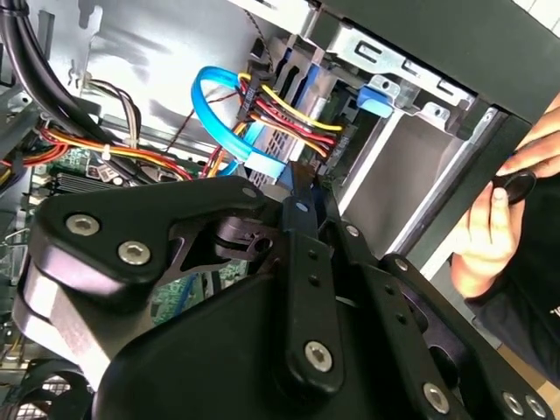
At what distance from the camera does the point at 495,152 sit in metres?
0.181

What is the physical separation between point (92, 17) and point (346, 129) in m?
0.165

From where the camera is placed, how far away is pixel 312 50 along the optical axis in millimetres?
206

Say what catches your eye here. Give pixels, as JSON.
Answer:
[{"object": "looping flat blue data cable", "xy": [199, 101]}]

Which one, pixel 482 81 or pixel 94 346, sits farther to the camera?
pixel 482 81

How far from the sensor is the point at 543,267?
522mm

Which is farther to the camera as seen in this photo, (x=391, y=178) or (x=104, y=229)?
(x=391, y=178)

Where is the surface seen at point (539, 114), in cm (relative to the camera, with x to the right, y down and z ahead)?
(13.2, -4.8, 17.4)

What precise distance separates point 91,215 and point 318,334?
0.054 metres

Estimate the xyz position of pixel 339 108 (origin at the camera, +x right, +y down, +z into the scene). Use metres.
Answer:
(0.030, -0.049, 0.172)

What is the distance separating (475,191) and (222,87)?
21.1 cm

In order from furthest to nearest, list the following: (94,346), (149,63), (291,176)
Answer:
(149,63)
(291,176)
(94,346)

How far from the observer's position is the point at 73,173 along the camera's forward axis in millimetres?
291

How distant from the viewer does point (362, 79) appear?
16.9 centimetres

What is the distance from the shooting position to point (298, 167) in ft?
0.493

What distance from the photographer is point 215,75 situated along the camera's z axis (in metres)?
0.185

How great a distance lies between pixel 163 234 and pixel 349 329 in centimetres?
5.0

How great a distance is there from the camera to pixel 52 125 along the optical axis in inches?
8.63
